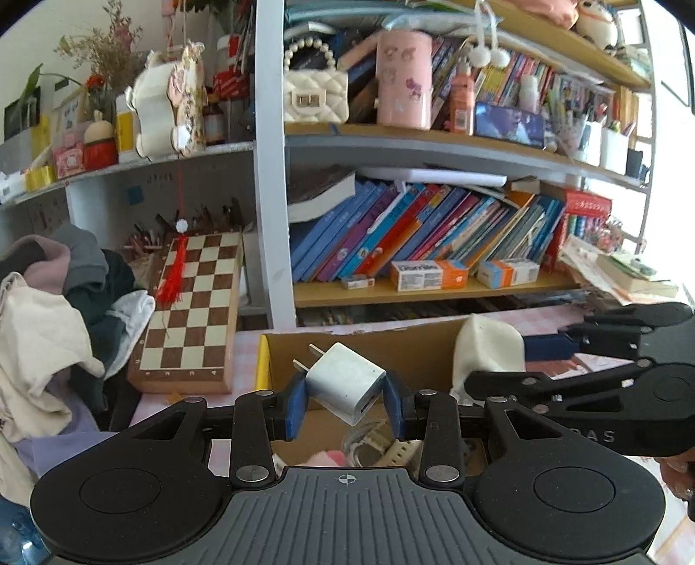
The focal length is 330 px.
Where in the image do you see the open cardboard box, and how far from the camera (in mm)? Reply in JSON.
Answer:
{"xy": [391, 347], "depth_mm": 351}

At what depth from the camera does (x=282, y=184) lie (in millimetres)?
444

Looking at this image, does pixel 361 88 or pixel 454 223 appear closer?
pixel 361 88

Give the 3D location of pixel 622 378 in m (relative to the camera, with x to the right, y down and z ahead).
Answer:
(0.121, 0.035, 0.102)

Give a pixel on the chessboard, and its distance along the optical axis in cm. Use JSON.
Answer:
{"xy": [190, 313], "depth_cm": 41.9}

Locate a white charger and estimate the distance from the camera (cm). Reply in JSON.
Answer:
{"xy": [345, 381], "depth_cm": 13.7}

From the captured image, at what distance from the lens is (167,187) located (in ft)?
2.18

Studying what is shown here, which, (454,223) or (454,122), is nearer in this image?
(454,122)

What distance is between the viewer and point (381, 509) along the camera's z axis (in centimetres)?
5.0

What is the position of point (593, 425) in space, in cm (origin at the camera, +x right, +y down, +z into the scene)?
(9.3, 4.8, 9.1)

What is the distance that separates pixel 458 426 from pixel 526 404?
3.20 inches

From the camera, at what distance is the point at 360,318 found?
0.66 m

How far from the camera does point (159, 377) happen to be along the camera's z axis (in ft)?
1.17

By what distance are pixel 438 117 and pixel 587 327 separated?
49.5cm

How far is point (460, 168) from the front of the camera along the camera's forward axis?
685mm

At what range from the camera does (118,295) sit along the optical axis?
1.417ft

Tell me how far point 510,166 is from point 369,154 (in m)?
0.36

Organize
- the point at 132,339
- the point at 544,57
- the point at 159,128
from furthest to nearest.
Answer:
the point at 544,57 → the point at 132,339 → the point at 159,128

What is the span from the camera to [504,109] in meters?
0.47

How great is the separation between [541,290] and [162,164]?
3.063 feet
